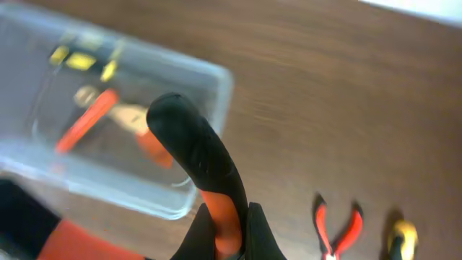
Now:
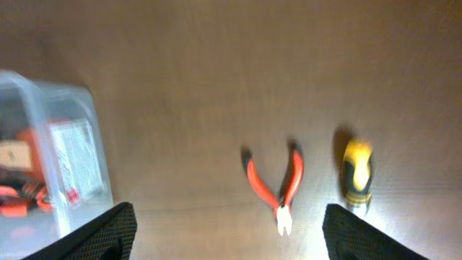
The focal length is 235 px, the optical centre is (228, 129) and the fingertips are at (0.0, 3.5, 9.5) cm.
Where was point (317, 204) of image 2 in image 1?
out of view
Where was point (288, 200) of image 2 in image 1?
[339, 252]
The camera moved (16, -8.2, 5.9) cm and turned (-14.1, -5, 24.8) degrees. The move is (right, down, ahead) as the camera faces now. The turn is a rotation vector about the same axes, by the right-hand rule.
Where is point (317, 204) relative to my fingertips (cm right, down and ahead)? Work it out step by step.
Same point in image 1: out of view, so can't triangulate
Depth by eye ≈ 29.3 cm
Right of the camera ≈ 11.2 cm
Down from the camera ≈ 9.5 cm
From the fingertips = (right, down, depth) − fingertips = (11.2, 9.5, 29.3) − (0.0, 3.5, 9.5) = (11.2, 6.0, 19.8) cm
Would the fingertips close on that exact spot? no
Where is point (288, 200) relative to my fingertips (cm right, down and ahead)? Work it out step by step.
Same point in image 1: (339, 252)
Lens distortion: small
Corrected for the turn = (339, 252) rotated by (14.1, 5, -24.8) degrees = (386, 132)
Disparity in x = 386 − 288 = 98 px
Pixels from centre = 386 − 228 = 158 px
Depth = (focal length × move right − pixels from centre × move ahead) ÷ disparity = (235 × 16 − 158 × 5.9) ÷ 98 = (3760 − 932.2) ÷ 98 = 2827.8 ÷ 98 = 28.9 cm
Right of the camera = (x − centre x) × depth ÷ focal length = (288 − 228) × 28.9 ÷ 235 = 7.4 cm
Down from the camera = (y − centre y) × depth ÷ focal length = (200 − 129) × 28.9 ÷ 235 = 8.7 cm
From the fingertips = (right, down, depth) − fingertips = (7.4, 8.7, 28.9) − (0.0, 3.5, 9.5) = (7.4, 5.2, 19.4) cm
Would the fingertips close on that exact spot? no
